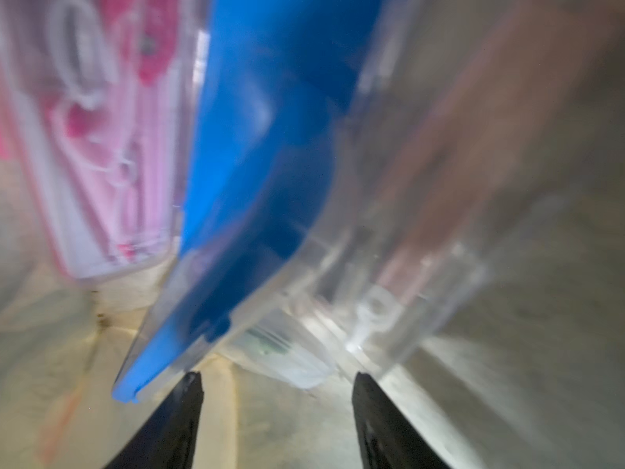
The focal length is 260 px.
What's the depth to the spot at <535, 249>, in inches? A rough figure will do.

around 3 inches

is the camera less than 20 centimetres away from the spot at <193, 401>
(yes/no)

yes

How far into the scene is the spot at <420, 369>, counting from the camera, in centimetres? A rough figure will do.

around 11 centimetres

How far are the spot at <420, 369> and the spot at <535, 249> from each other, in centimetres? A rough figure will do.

around 6 centimetres

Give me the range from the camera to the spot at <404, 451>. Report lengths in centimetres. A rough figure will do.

around 6 centimetres

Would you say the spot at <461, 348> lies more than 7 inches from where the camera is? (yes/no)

no

